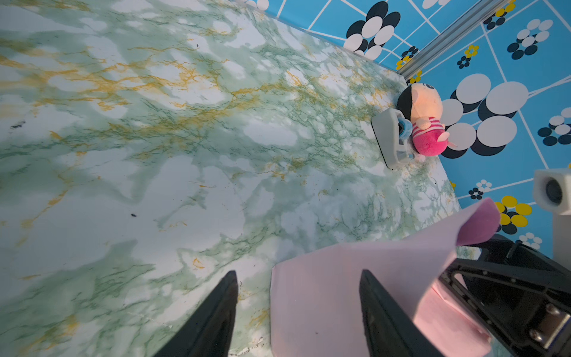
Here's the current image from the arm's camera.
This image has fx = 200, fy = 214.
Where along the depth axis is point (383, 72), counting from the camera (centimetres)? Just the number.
58.6
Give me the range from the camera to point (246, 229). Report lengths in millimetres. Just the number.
225
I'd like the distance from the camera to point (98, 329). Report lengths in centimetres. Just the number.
14.5
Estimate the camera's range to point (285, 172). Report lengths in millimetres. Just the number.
281
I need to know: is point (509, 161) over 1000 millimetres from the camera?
No.
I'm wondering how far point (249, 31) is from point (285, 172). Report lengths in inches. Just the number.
9.5
